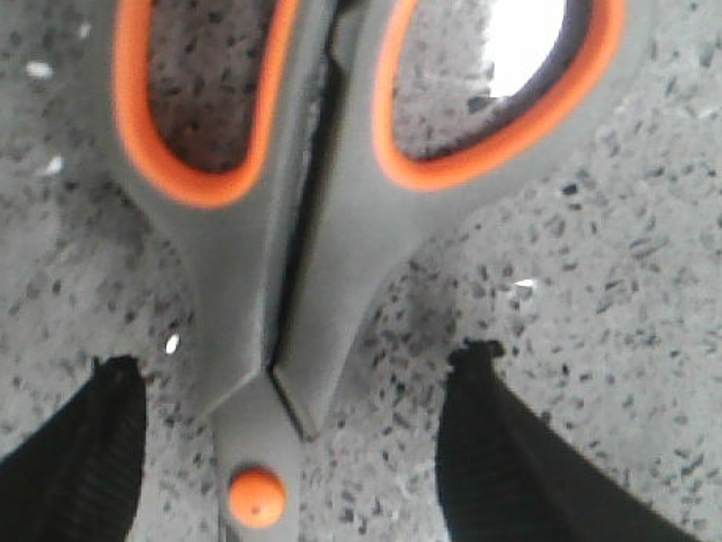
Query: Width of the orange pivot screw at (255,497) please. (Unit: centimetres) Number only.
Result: 1.0
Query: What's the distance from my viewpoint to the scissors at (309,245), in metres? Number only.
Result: 0.126
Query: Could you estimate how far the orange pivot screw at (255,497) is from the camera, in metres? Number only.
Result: 0.139
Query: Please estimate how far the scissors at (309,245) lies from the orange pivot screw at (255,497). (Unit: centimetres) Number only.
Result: 4.9
